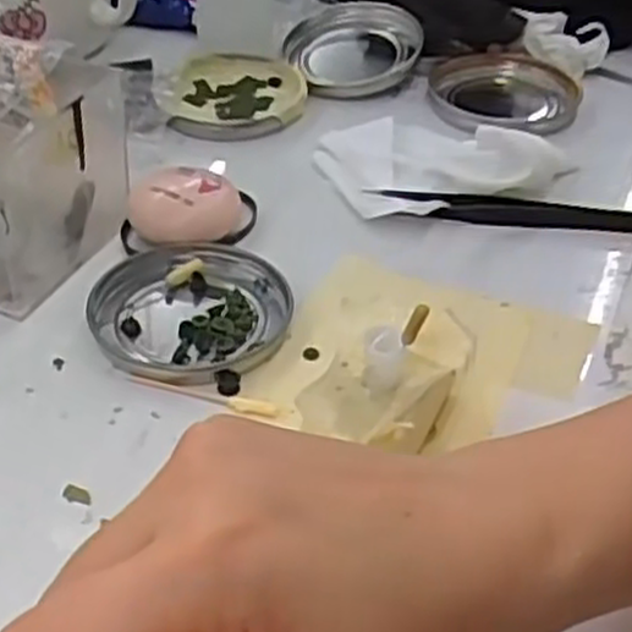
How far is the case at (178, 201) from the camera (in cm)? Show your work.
Edges: (127, 206), (242, 206)
Real size ≈ 5.0 cm
Size in the image = 242 − 127 = 115 px
Focal length ≈ 960 px
Distance = focal length × real size / size in the image = 960 × 5.0 / 115 = 41.7 cm
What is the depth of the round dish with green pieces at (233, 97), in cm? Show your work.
Edges: (159, 93), (308, 93)
Real size ≈ 8.0 cm
Size in the image = 308 − 159 = 149 px
Distance = focal length × real size / size in the image = 960 × 8.0 / 149 = 51.5 cm
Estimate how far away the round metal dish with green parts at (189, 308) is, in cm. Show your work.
Edges: (86, 320), (293, 313)
Real size ≈ 8.3 cm
Size in the image = √((293 − 86)² + (320 − 313)²) = 207 px
Distance = focal length × real size / size in the image = 960 × 8.3 / 207 = 38.5 cm
